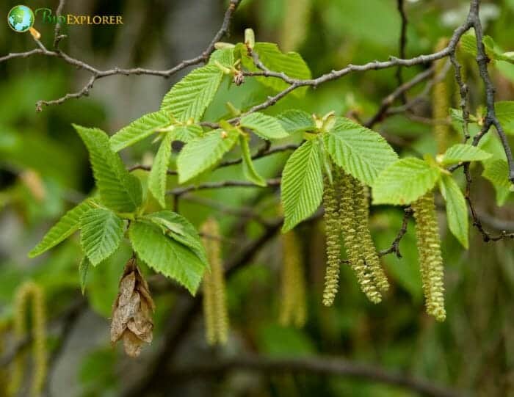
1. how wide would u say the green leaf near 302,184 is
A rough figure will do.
approximately 16 millimetres
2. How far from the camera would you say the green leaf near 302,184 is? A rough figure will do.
approximately 427 millimetres
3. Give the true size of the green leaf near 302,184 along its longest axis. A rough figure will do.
approximately 34 millimetres
